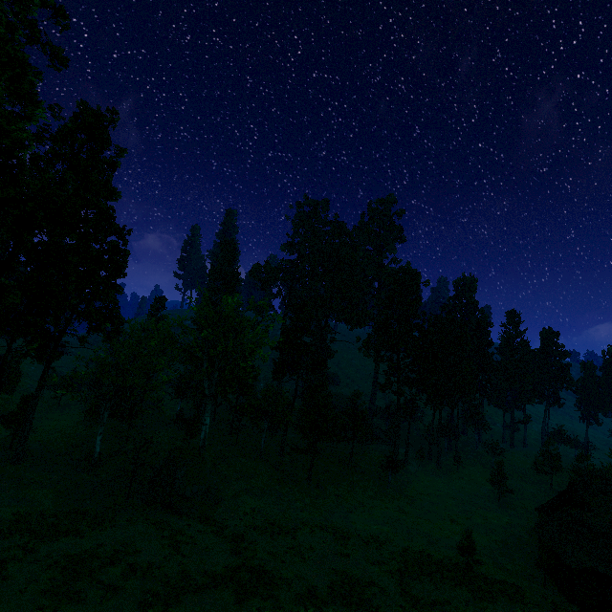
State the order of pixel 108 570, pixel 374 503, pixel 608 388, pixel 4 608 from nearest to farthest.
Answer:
pixel 4 608
pixel 108 570
pixel 374 503
pixel 608 388

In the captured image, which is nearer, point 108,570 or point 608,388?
point 108,570

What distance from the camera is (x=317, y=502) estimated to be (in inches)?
1484

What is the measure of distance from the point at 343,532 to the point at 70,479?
2924cm

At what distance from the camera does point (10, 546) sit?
2186 centimetres

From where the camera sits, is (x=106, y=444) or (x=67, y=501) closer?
(x=67, y=501)

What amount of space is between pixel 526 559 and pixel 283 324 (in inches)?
1986

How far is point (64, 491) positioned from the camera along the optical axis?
30.4 metres

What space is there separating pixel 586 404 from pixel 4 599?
4294 inches

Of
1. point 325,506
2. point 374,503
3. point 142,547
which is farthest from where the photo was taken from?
point 374,503

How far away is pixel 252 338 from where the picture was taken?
41219 mm

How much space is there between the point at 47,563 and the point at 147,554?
20.0ft

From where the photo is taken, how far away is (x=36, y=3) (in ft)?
46.3

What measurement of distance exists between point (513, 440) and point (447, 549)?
53.7m

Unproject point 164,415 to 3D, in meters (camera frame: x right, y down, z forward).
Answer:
(-29.07, 22.56, 63.06)

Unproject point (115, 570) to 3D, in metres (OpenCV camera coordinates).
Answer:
(-12.90, 17.88, 20.69)

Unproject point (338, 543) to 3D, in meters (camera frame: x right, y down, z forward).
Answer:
(3.11, 23.05, 29.69)

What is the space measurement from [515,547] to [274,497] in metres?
27.5

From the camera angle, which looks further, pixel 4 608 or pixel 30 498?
pixel 30 498

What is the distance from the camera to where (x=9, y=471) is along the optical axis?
31406mm

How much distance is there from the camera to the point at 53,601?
57.1 feet

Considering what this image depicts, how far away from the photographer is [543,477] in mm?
61000

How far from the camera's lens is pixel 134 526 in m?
26.3
